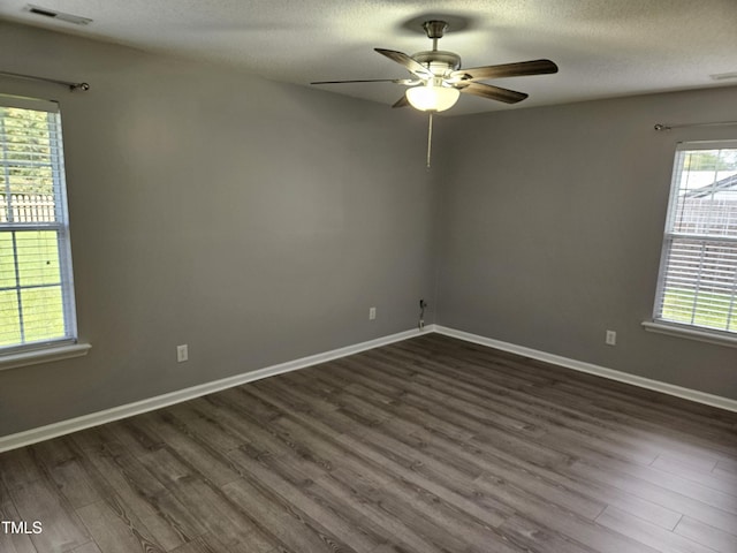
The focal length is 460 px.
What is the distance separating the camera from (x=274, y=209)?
378 centimetres

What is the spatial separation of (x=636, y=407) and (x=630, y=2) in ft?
9.23

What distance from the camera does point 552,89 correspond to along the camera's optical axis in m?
3.62

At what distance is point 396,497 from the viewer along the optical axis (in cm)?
240

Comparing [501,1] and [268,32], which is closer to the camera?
[501,1]

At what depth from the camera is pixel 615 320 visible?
4.07 m

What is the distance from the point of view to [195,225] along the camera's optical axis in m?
3.34

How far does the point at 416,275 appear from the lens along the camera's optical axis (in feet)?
16.9

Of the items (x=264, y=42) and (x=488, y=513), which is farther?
(x=264, y=42)

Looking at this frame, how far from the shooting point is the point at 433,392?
373 cm

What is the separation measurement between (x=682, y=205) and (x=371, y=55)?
269cm

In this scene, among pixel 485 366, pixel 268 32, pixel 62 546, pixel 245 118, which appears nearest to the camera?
pixel 62 546

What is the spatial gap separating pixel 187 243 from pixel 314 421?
5.05ft

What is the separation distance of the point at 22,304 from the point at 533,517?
3.02m

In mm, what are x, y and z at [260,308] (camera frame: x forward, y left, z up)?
(3814, 883, -260)

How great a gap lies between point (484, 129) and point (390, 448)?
3351mm

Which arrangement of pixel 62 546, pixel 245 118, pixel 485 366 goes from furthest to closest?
pixel 485 366 → pixel 245 118 → pixel 62 546

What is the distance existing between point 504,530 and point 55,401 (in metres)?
2.69

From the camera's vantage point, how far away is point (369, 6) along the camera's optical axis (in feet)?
7.02

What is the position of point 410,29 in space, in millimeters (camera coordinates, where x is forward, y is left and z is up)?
(2436, -220, 1294)

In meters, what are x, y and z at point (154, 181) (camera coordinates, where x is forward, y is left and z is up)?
(3.10, 1.42, 0.63)

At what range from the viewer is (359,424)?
315cm

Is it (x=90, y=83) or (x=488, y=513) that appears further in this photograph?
(x=90, y=83)
